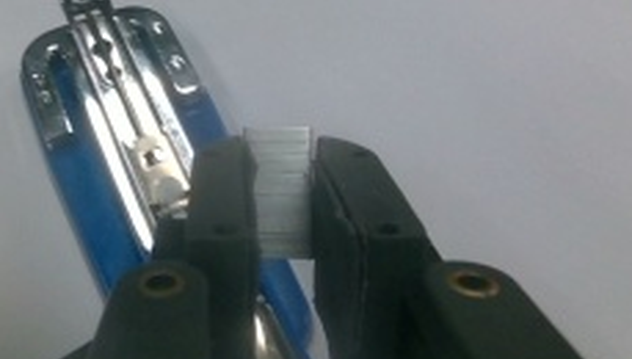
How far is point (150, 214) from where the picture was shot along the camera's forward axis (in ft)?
0.494

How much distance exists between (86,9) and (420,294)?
15.2 centimetres

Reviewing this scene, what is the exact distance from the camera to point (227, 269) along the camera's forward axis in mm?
72

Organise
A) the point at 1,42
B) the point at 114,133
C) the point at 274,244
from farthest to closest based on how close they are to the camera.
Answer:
the point at 1,42
the point at 114,133
the point at 274,244

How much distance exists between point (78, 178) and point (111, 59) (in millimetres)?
38

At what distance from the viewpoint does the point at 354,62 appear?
22.3cm

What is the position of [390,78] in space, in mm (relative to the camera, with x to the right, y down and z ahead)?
(26, -36, 221)

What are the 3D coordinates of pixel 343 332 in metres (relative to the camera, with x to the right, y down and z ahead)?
(0.003, 0.020, 0.081)

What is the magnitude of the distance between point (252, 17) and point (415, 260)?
17.5cm

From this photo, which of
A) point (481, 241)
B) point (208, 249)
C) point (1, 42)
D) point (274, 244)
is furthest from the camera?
point (1, 42)

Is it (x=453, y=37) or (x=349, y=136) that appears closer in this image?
(x=349, y=136)

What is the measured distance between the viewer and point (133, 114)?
0.550 feet

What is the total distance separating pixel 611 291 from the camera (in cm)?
18.7

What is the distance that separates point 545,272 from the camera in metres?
0.188

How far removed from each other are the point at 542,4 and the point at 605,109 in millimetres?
52

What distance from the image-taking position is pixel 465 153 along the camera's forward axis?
0.207 metres

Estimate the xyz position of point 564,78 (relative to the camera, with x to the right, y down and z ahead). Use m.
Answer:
(0.087, -0.036, 0.228)

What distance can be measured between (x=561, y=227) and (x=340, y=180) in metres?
0.132

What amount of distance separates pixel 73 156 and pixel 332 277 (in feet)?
0.396

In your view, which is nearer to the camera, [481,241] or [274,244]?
[274,244]

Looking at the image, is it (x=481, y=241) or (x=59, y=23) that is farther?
(x=59, y=23)

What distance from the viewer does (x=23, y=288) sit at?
0.546 ft

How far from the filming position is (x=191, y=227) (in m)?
0.073
